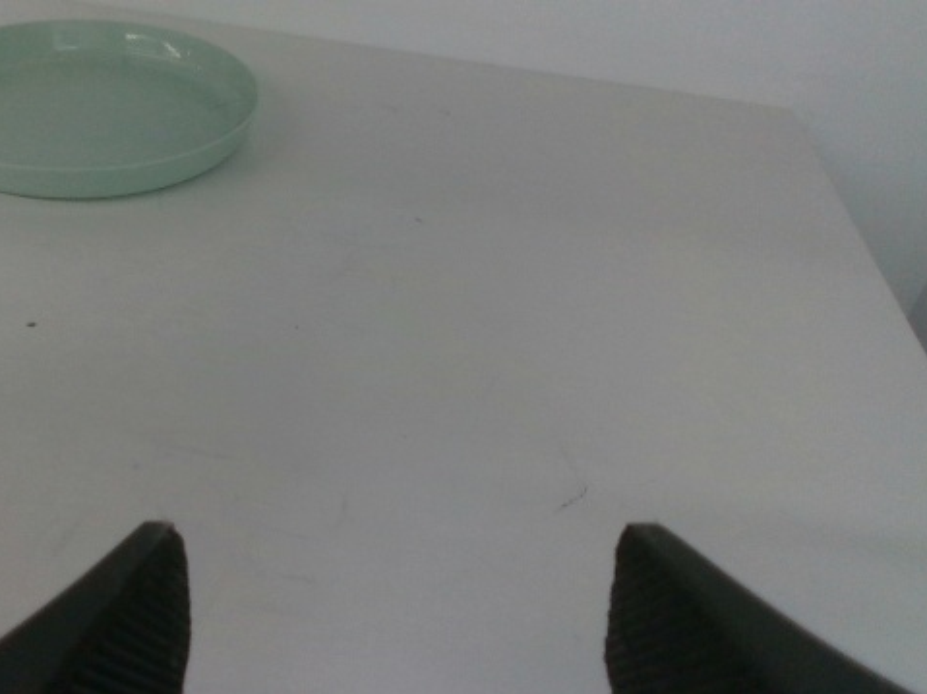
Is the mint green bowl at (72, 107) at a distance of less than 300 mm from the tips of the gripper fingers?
nope

